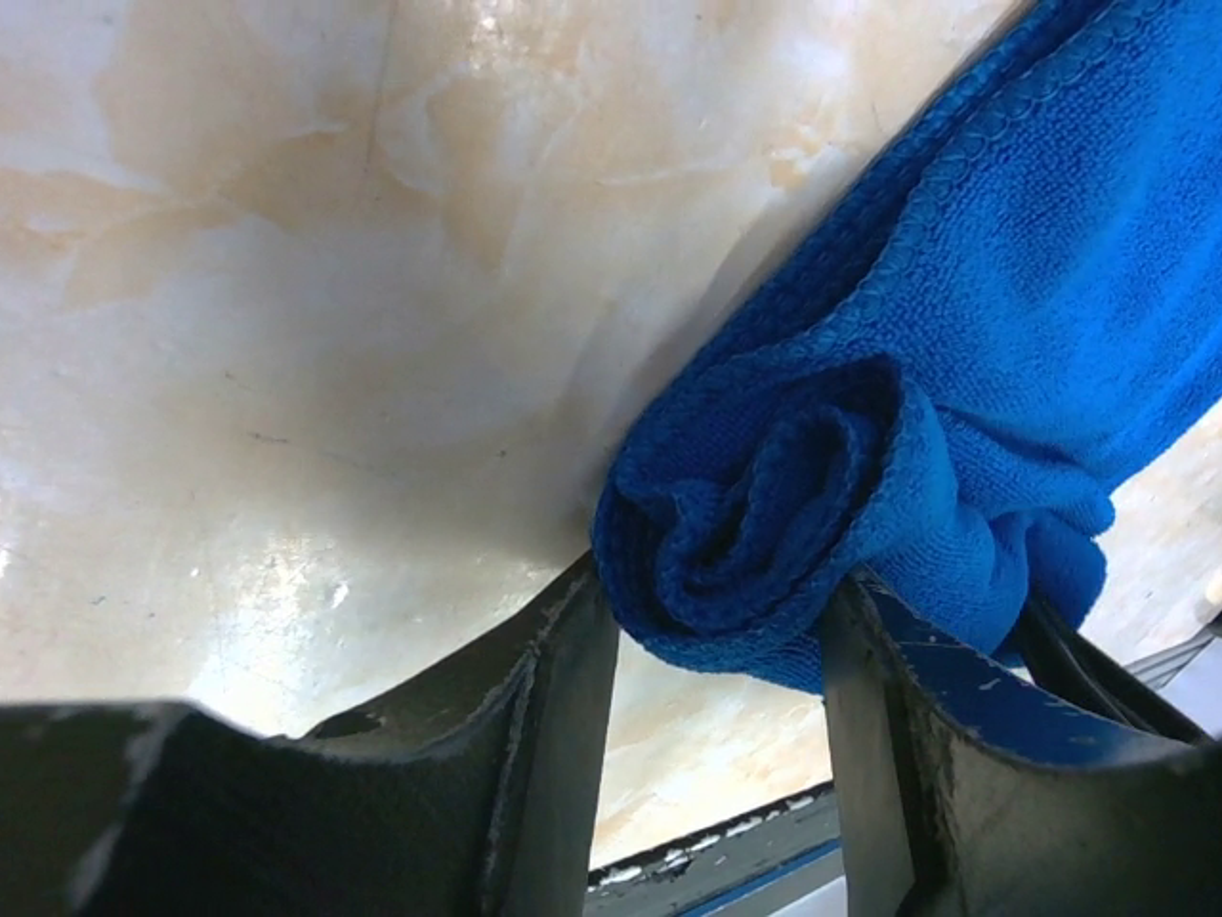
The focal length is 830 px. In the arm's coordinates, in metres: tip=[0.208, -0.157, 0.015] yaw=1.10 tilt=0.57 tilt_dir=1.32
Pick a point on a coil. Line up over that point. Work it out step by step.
Coil: at (787, 505)
Going straight down, the gripper lands at: (712, 565)
Error right in the image ≈ 0.010 m
Error up in the image ≈ 0.016 m
Image right, in the arm's axes = (cos(yaw), sin(yaw)) = (cos(1.10), sin(1.10)) = (0.454, 0.891)
Image up, in the arm's axes = (-sin(yaw), cos(yaw)) = (-0.891, 0.454)
Move = error right × image right + error up × image up = 0.010 × (0.454, 0.891) + 0.016 × (-0.891, 0.454) = (-0.010, 0.016) m
New position = tip + move = (0.208, -0.157) + (-0.010, 0.016) = (0.198, -0.141) m
Length of the move = √((-0.010)² + 0.016²) = 0.019 m
Lined up before the move (within 0.02 m)? 0.019 < 0.02, so yes
